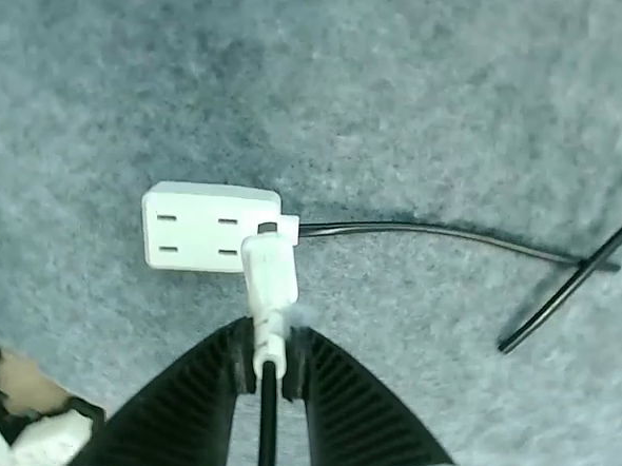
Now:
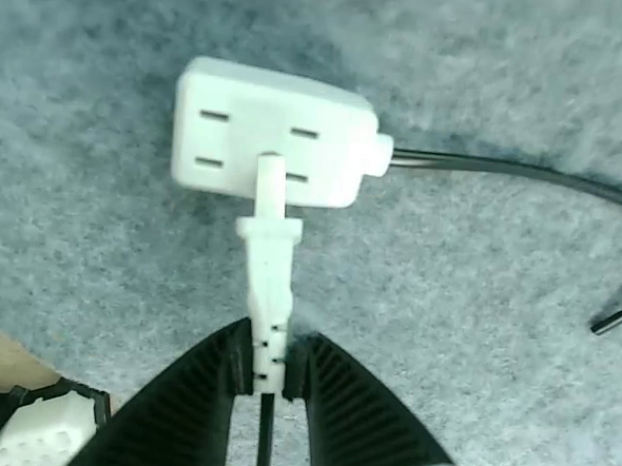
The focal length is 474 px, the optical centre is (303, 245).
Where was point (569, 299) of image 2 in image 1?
[480, 326]
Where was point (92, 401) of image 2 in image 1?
[88, 419]
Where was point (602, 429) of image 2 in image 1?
[543, 458]
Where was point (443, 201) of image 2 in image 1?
[360, 242]
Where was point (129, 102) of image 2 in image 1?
[124, 173]
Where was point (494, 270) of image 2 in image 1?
[411, 299]
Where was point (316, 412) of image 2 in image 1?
on the gripper
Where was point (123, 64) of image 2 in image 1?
[121, 147]
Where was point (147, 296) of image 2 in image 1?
[134, 321]
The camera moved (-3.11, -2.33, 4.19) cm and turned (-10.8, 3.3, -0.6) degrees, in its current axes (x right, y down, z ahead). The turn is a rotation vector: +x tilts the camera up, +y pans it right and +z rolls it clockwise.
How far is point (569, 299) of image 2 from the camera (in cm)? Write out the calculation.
Same point in image 1: (480, 326)
Lens distortion: small
Without the rotation = (480, 326) rotated by (10.8, -3.3, 0.6) degrees = (447, 237)
Disparity in x = 447 - 569 = -122 px
Pixels from centre = 447 - 303 = 144 px
Depth = (focal length × move right - pixels from centre × move ahead) / disparity = (474 × (-3.11) - 144 × 4.19) / (-122) = (-1474.14 - 603.36) / (-122) = -2077.5 / (-122) = 17.0 cm
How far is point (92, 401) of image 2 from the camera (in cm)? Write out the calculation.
Same point in image 1: (88, 419)
Lens distortion: small
Without the rotation = (88, 419) rotated by (10.8, -3.3, 0.6) degrees = (64, 324)
Disparity in y = 324 - 401 = -77 px
Pixels from centre = 324 - 245 = 79 px
Depth = (focal length × move down - pixels from centre × move ahead) / disparity = (474 × (-2.33) - 79 × 4.19) / (-77) = (-1104.42 - 331.01) / (-77) = -1435.43 / (-77) = 18.6 cm
